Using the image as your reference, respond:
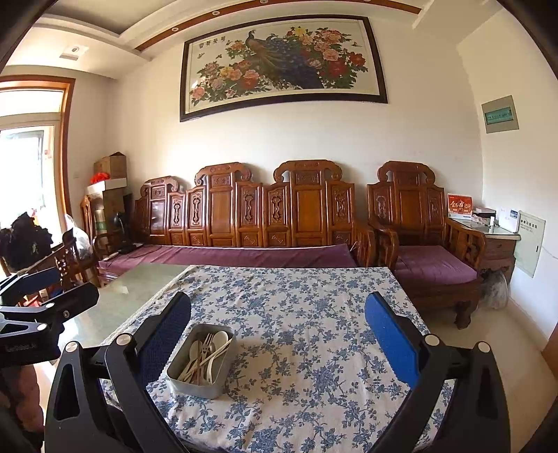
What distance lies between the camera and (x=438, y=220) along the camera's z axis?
1.369m

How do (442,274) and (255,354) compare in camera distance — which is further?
(442,274)

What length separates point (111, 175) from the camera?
169.6 centimetres

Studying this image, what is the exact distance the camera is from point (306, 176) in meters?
1.579

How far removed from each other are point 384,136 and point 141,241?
244.0cm

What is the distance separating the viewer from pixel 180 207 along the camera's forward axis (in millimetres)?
1802

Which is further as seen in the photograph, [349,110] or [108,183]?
[108,183]

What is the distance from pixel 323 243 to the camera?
62.05 inches

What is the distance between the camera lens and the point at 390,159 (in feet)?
4.765

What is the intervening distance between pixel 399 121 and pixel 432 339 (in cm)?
184.4

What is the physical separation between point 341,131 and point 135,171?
6.842 ft

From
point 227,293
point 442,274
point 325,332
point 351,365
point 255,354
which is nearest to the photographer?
point 351,365

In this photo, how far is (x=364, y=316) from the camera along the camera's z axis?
0.601 metres

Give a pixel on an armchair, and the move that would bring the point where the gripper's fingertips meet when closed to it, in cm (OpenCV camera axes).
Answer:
[425,230], offset (115.4, -7.6, 127.1)

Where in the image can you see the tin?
(201, 362)

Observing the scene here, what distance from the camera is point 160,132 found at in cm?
172.6

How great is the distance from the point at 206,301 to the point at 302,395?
0.506 meters

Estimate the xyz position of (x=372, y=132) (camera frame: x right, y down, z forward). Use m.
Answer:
(0.744, -0.801, 1.428)

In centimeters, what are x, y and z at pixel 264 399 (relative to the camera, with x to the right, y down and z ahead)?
(-2.9, 34.5, 35.5)
